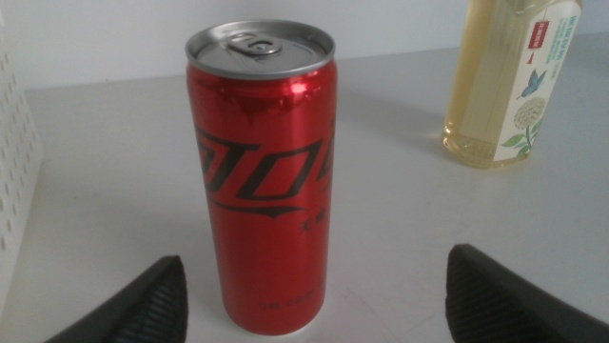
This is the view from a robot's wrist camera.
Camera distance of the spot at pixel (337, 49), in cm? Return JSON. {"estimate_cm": 54.4}
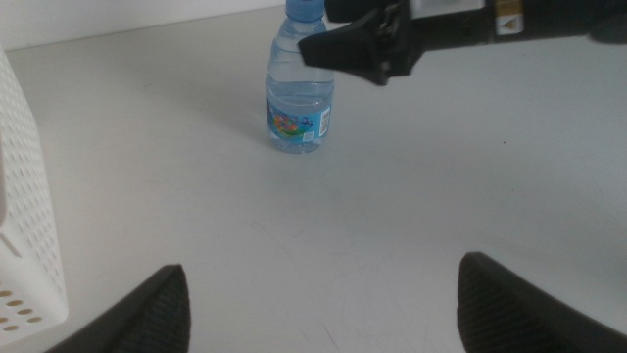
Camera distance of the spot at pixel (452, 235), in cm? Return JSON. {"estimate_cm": 41.9}
